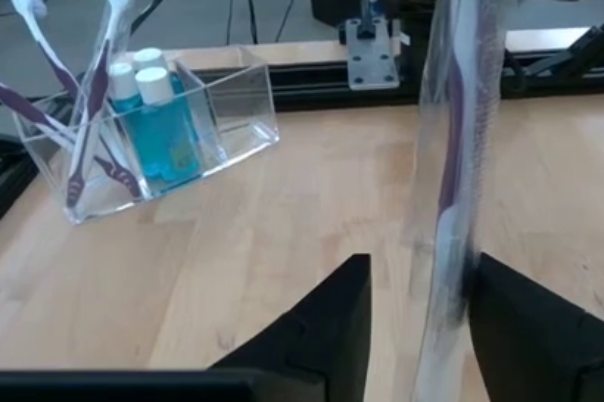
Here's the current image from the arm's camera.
What's the left-right and up-down distance between where the gripper is pointing and the toothbrush seen at x=28, y=5? Measure in meters. left: 0.254 m, then up: 0.062 m
depth of the toothbrush seen at x=28, y=5
Measure in meters. 0.335 m
